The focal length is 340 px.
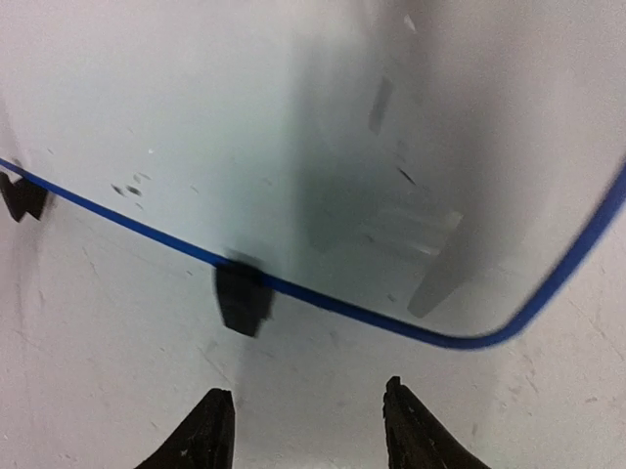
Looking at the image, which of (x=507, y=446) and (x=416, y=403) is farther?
(x=507, y=446)

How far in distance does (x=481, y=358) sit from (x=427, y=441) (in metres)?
0.07

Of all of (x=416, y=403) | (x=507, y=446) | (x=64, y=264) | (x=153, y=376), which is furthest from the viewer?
(x=64, y=264)

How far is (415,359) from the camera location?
0.12 m

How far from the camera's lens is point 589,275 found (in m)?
0.11

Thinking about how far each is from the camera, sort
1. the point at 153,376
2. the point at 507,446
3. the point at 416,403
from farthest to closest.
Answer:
1. the point at 153,376
2. the point at 507,446
3. the point at 416,403

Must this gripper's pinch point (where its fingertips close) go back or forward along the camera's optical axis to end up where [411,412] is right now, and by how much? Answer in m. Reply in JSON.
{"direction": "back", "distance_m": 0.018}

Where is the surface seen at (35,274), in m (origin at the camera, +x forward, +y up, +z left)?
(0.160, -0.024, 0.166)

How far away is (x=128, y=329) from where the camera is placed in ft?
0.46

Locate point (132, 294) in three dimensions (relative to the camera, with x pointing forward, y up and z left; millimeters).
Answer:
(145, -28, 83)

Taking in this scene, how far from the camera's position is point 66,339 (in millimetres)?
146

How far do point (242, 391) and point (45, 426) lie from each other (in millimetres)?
138

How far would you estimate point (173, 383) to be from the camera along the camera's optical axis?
0.13 metres

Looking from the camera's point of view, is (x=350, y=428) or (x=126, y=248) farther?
(x=126, y=248)

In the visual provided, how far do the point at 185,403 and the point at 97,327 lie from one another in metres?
0.06

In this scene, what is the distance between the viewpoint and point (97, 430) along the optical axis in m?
0.13

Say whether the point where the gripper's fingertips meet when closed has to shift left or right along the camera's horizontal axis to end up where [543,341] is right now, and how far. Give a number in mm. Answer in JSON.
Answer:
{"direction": "right", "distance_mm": 95}

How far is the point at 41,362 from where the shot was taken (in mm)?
145

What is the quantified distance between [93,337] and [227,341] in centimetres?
7.7

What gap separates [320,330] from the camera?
0.419 feet

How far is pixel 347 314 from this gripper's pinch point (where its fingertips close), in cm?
4.0

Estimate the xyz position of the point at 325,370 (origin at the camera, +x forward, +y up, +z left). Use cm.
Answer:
(12.3, -5.3, -0.7)

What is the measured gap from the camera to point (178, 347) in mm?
135

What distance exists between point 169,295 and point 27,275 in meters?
0.12

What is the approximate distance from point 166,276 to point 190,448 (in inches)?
3.77

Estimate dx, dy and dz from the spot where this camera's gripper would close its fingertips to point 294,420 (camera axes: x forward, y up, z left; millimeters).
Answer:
(26, -22, 7)

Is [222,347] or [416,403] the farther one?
[222,347]
